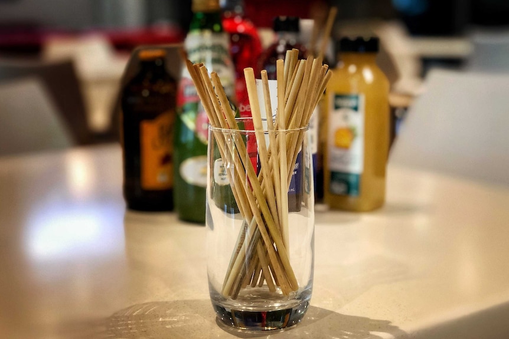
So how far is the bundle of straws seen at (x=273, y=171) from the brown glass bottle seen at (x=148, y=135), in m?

Best guess: 0.334 m.

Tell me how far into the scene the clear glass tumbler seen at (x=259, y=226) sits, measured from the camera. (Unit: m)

About 0.682 m.

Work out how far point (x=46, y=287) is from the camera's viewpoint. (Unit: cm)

Looks like 79.8 cm.

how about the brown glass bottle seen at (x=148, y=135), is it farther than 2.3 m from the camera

no

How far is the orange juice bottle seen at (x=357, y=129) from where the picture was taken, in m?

I'd say 0.991 m.

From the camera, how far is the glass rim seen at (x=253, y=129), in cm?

I'd say 70.1 cm.

